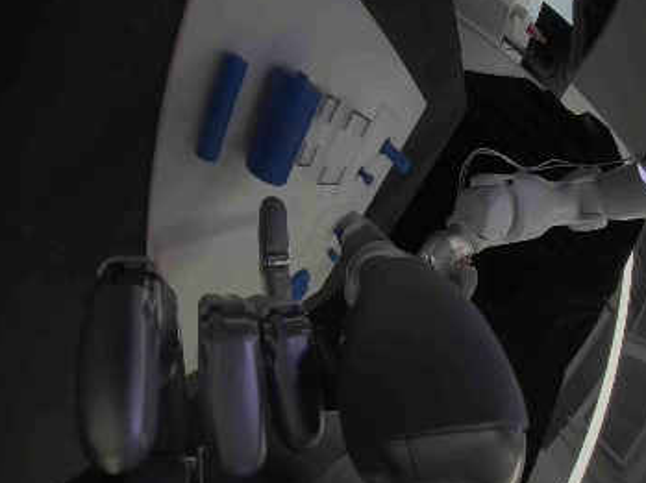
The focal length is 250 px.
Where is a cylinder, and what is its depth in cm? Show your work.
Location: (278, 128)
Edge pixels: (258, 116), (304, 137)
Span in pixels = sqrt((304 - 258)^2 + (137 - 116)^2) = 51 px
Real span: about 3.1 cm
Depth = focal length * real span / span in pixels = 250 * 3.1 / 51 = 15.2 cm
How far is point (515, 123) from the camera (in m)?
0.970
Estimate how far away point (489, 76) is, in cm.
103.0
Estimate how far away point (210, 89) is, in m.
0.112
